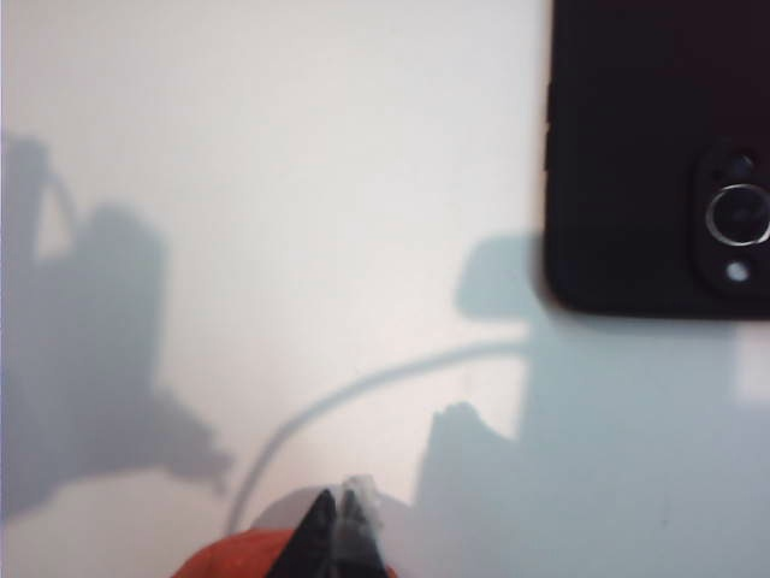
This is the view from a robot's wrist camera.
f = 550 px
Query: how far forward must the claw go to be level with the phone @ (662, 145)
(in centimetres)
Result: 7.3 centimetres or so.
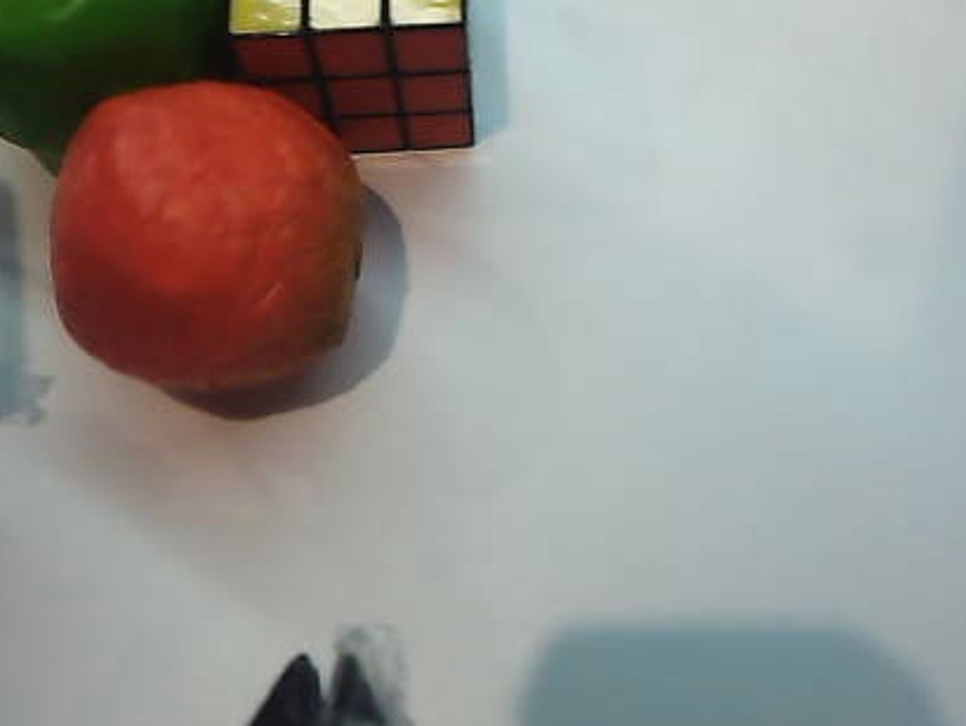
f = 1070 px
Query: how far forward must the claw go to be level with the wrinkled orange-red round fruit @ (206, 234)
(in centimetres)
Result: 12.2 centimetres or so.
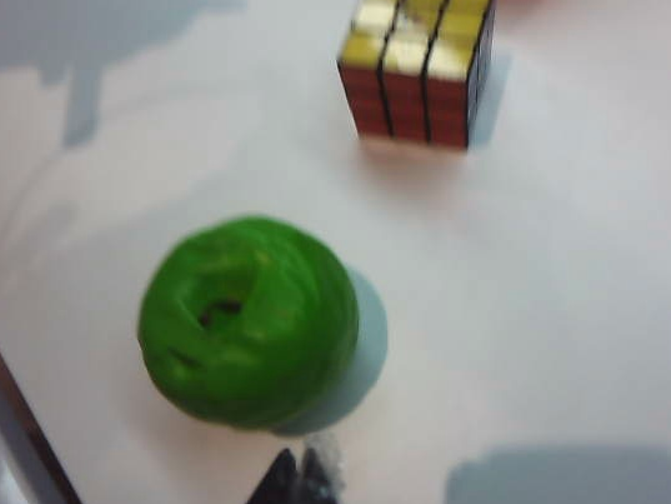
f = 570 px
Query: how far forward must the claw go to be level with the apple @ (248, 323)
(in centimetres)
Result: 8.3 centimetres or so.
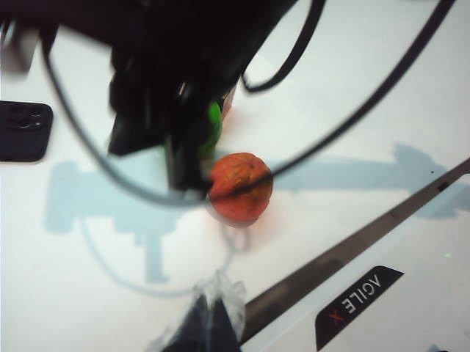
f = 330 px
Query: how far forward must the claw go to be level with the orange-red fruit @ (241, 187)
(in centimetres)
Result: 22.1 centimetres or so.
